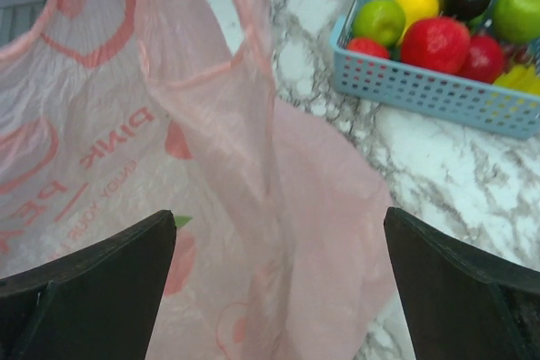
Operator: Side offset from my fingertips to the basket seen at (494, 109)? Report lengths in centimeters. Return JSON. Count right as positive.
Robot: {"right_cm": 25.4}
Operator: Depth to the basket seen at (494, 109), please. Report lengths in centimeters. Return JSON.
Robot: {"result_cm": 43.4}
